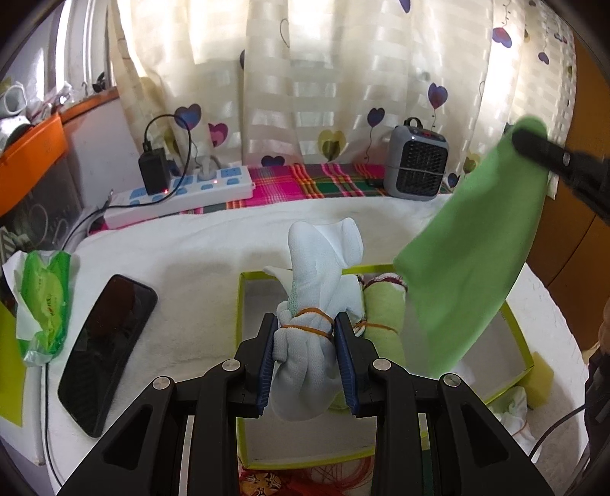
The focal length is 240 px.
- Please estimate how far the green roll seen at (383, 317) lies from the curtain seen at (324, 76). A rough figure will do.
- about 16 inches
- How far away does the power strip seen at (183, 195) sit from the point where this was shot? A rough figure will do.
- about 12 inches
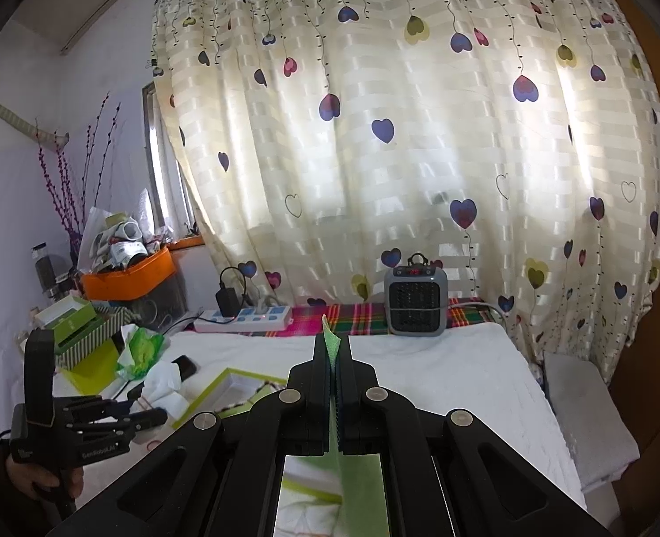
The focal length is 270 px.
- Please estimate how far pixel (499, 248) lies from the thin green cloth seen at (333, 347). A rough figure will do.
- about 20 inches
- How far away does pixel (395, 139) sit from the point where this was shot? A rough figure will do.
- about 19 inches
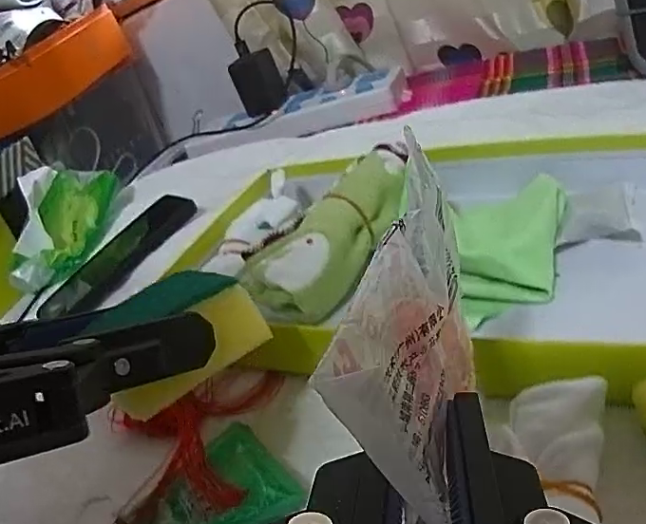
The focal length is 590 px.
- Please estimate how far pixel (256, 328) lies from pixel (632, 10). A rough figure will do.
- about 15 inches
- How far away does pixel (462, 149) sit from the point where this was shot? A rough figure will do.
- about 13 inches
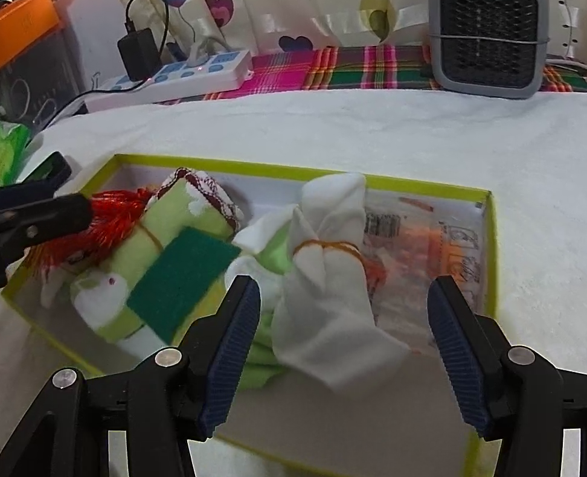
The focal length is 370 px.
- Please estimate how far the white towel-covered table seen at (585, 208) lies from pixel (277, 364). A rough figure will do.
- about 8 inches
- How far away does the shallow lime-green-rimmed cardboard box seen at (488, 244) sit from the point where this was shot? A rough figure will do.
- about 6 inches
